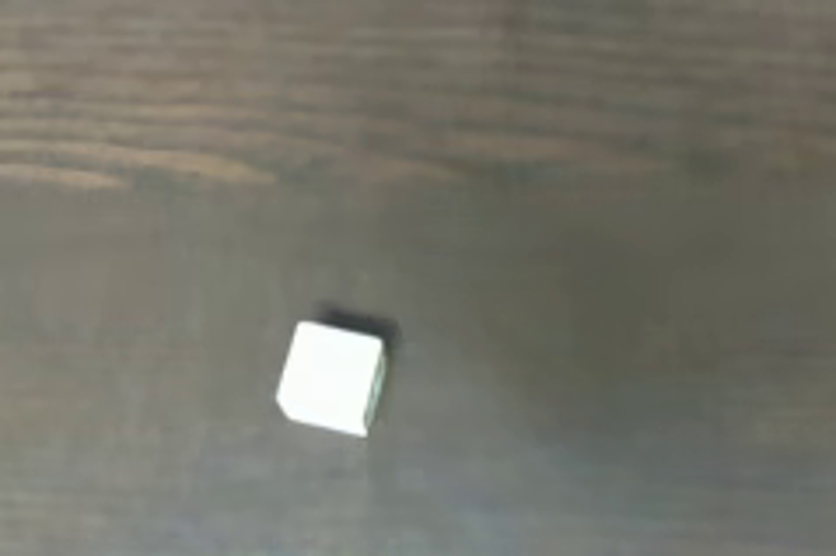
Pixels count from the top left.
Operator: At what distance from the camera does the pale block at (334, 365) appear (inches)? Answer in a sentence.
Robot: The range from the camera to the pale block at (334, 365) is 15.6in.
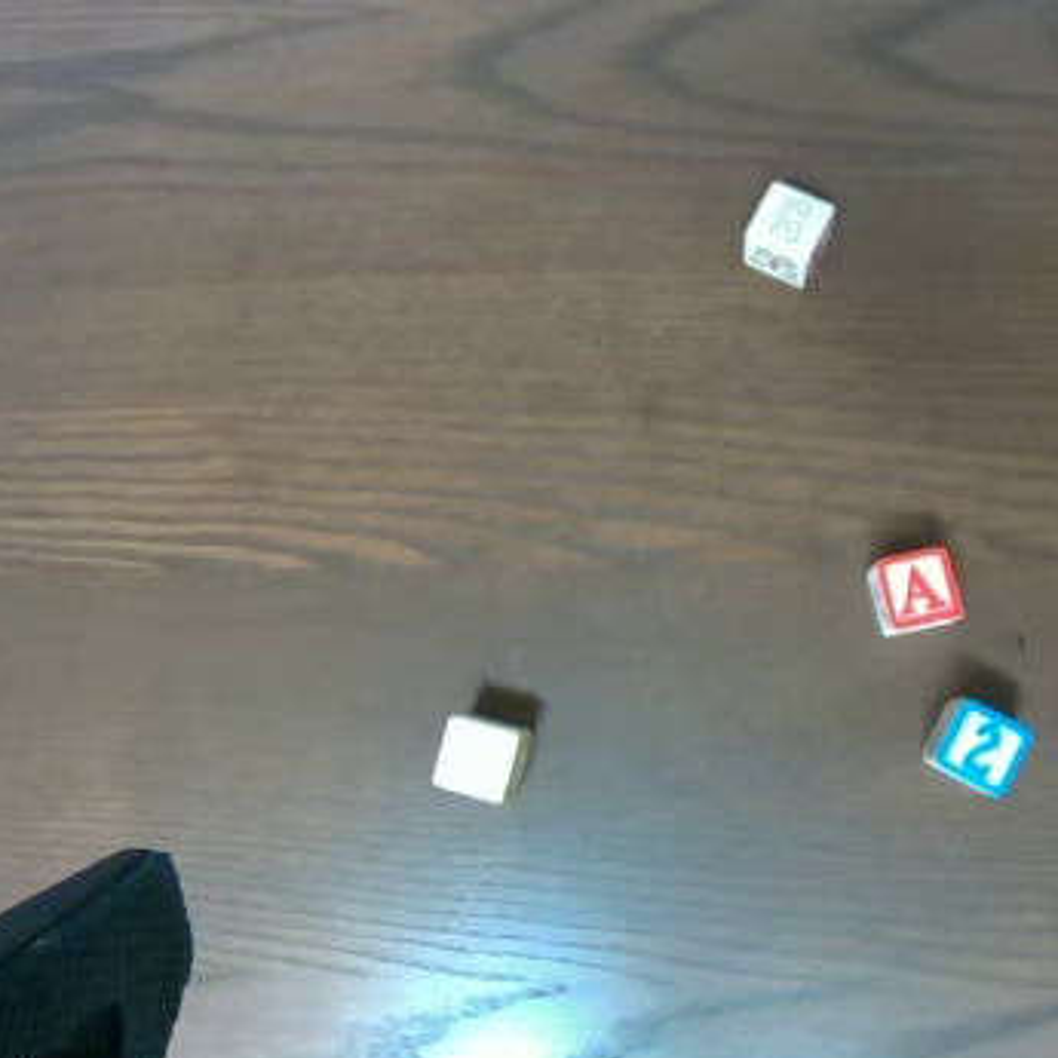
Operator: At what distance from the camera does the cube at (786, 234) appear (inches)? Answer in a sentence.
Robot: The range from the camera to the cube at (786, 234) is 17.1in.
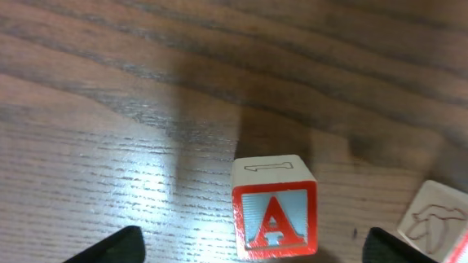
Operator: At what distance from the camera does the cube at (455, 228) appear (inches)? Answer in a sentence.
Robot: The range from the camera to the cube at (455, 228) is 4.0in.
